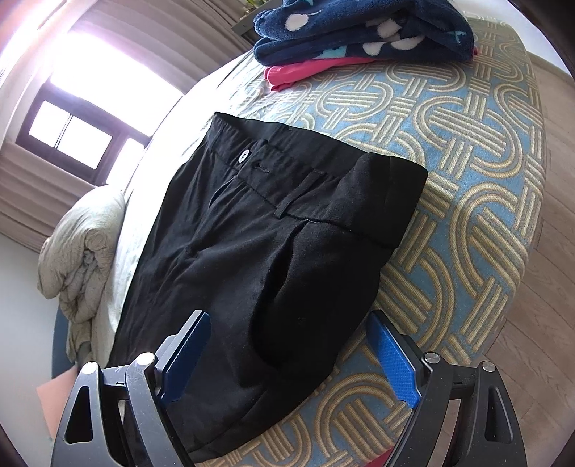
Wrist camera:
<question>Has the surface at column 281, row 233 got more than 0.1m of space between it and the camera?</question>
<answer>Yes.</answer>
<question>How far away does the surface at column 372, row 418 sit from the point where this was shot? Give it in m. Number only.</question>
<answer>0.082</answer>
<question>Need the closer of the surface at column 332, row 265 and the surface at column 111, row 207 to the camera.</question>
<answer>surface at column 332, row 265</answer>
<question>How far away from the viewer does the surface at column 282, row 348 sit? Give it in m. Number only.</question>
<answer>0.106</answer>
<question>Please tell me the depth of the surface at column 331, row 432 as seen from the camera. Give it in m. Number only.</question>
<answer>0.090</answer>
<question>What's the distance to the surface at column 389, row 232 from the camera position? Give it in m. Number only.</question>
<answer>0.098</answer>
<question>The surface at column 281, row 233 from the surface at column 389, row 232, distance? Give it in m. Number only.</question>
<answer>0.061</answer>
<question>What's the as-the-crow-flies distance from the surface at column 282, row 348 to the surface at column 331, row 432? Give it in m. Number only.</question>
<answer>0.063</answer>
